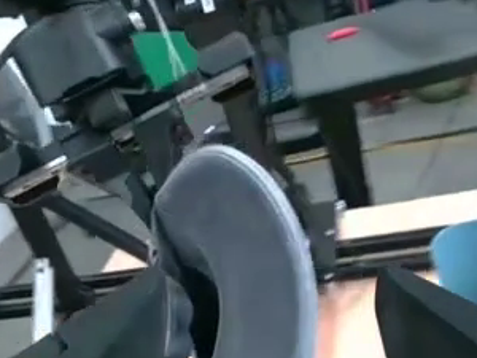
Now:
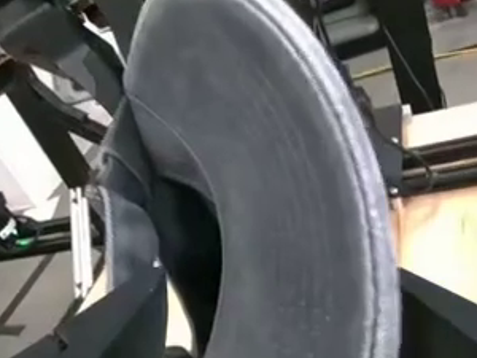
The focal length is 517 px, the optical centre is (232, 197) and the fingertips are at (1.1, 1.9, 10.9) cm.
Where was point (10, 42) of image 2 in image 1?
[73, 166]
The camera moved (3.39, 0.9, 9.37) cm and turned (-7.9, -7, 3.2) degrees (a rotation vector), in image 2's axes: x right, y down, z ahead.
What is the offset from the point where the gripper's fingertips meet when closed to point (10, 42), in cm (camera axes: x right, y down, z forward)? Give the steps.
In image 1: (73, 166)
Lens distortion: small
With the camera's turn undone = (73, 166) rotated by (7.9, 7, -3.2) degrees = (135, 103)
Disparity in x = 135 - 10 = 125 px
Pixels from centre = 135 - 232 = -97 px
Depth = (focal length * move right - pixels from centre * move ahead) / disparity = (517 * 3.39 - (-97) * 9.37) / 125 = (1752.63 - (-908.89)) / 125 = 2661.52 / 125 = 21.3 cm
Right of the camera = (x - centre x) * depth / focal length = (10 - 232) * 21.3 / 517 = -9.1 cm
Down from the camera = (y - centre y) * depth / focal length = (42 - 197) * 21.3 / 517 = -6.4 cm
Offset = (right, down, depth) - fingertips = (-9.1, -6.4, 21.3) - (1.1, 1.9, 10.9) = (-10.2, -8.3, 10.4) cm
Between the fingers? no
